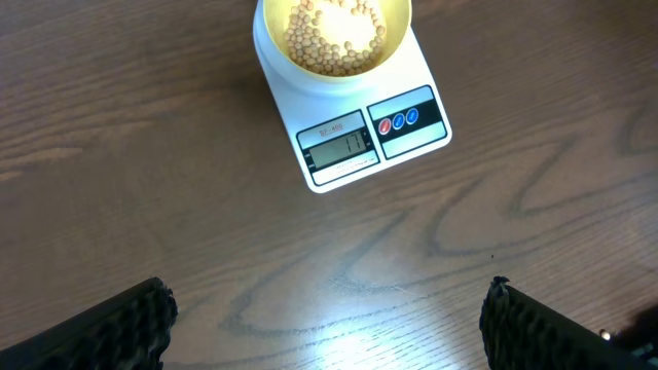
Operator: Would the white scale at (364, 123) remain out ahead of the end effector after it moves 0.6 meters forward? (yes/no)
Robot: No
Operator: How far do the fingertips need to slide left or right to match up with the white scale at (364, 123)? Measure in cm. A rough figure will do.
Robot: I'd say 3 centimeters right.
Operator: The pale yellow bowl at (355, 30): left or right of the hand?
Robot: The answer is right.
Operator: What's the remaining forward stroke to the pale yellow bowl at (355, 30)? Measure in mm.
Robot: It's 267 millimeters.
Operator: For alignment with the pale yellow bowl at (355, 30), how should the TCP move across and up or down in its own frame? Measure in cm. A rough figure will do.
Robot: Move the gripper 2 centimeters right and 7 centimeters up.
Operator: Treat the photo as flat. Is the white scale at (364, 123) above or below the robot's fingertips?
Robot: In the photo, the white scale at (364, 123) is above the robot's fingertips.
